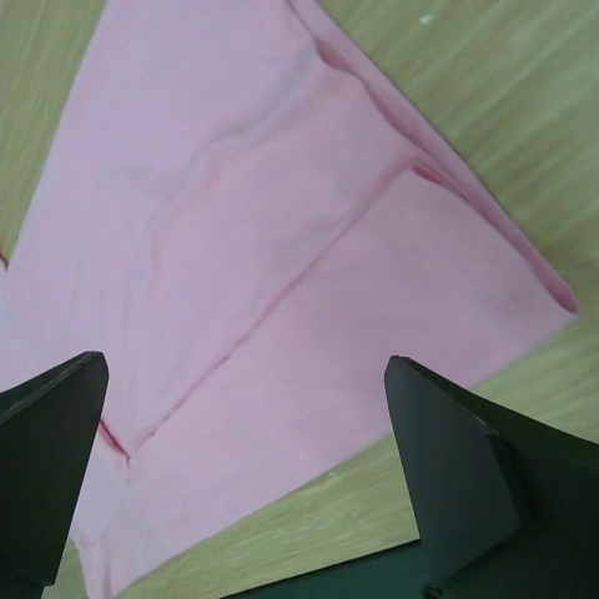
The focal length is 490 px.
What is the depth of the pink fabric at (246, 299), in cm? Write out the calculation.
Actual span ≈ 35.2 cm
Endpoints: (93, 38), (341, 460)
Span in pixels = √((341 − 93)² + (460 − 38)²) = 489 px
Distance = focal length × actual span ÷ span in pixels = 490 × 35.2 ÷ 489 = 35.3 cm
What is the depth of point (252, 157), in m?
0.309
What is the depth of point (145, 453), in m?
0.478
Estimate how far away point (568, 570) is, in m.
0.063
